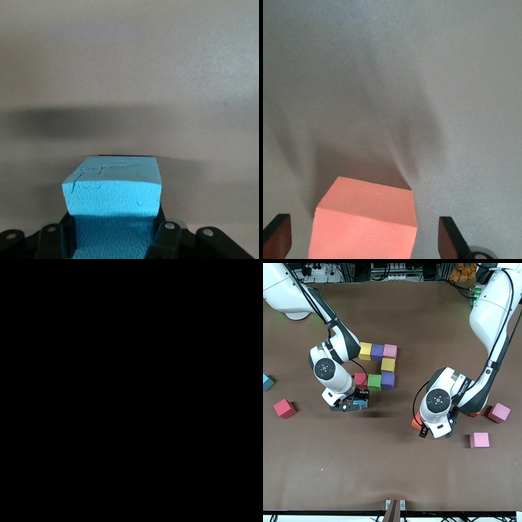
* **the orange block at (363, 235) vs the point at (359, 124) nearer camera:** orange block at (363, 235)
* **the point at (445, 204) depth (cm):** 20.6
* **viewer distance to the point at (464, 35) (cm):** 18.9
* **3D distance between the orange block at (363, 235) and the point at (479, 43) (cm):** 15.7
